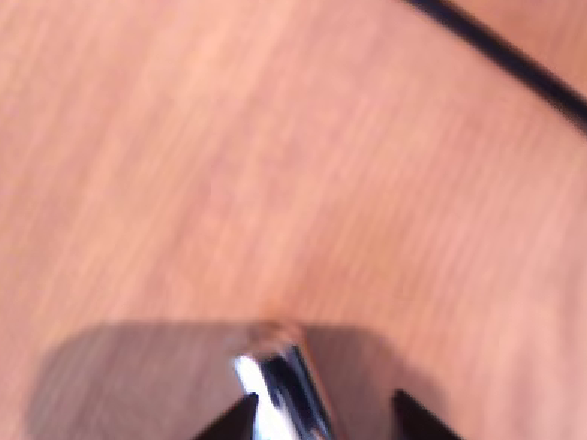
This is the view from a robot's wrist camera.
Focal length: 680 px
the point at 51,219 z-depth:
14.5cm
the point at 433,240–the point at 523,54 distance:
4.7cm
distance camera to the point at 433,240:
15.8cm
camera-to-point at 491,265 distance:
16.1cm
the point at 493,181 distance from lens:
15.9cm
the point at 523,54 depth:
15.7cm
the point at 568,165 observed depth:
16.1cm
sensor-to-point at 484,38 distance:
15.3cm
